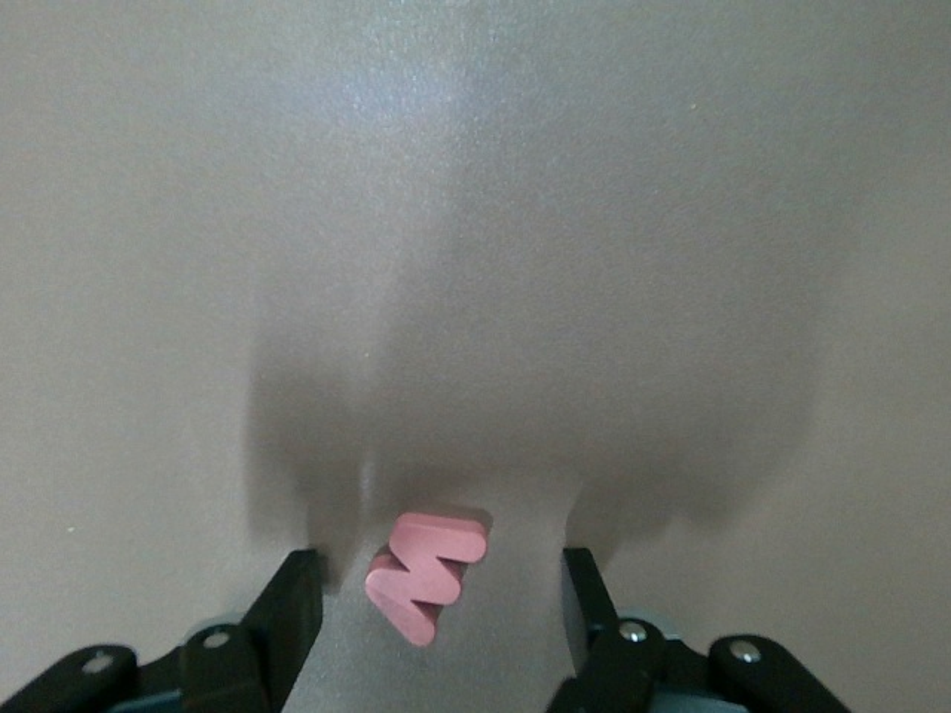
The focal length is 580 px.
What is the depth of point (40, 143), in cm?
14.4
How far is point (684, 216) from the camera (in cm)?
14.8
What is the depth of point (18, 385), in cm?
15.3
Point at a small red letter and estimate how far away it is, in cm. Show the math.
Position in the image: (428, 572)
Endpoints: (389, 621), (453, 516)
Span in the image = √((453 - 389)² + (621 - 516)²) = 123 px
Real span ≈ 3.5 cm
Distance from the camera = focal length · real span / span in the image = 580 · 3.5 / 123 = 16.5 cm
